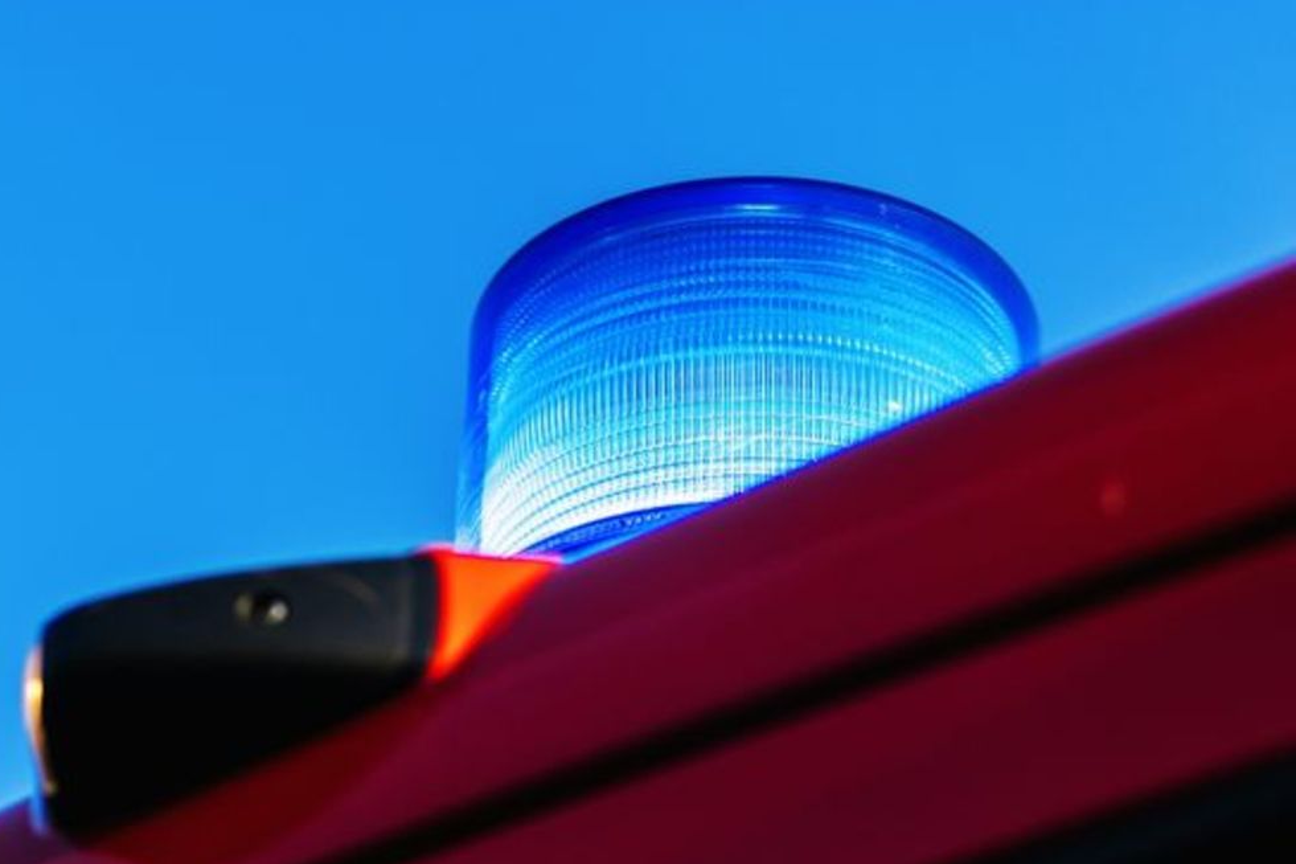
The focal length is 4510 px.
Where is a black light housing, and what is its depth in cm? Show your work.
Pixel: (241, 670)
Edges: (32, 742), (550, 562)
Apparent span = √((550 - 32)² + (742 - 562)²) = 548 px
Actual span ≈ 11.9 cm
Distance from the camera = focal length × actual span / apparent span = 4510 × 11.9 / 548 = 97.9 cm
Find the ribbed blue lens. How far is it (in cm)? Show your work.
Pixel: (716, 351)
Edges: (470, 432), (1001, 259)
Apparent span = √((1001 - 470)² + (432 - 259)²) = 558 px
Actual span ≈ 15.4 cm
Distance from the camera = focal length × actual span / apparent span = 4510 × 15.4 / 558 = 124.5 cm
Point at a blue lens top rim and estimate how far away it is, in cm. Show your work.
Pixel: (762, 199)
Edges: (529, 241), (1017, 275)
Apparent span = √((1017 - 529)² + (275 - 241)²) = 489 px
Actual span ≈ 13.7 cm
Distance from the camera = focal length × actual span / apparent span = 4510 × 13.7 / 489 = 126.4 cm
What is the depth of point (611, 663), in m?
0.927
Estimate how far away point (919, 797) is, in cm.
86.9
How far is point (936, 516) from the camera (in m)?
0.890
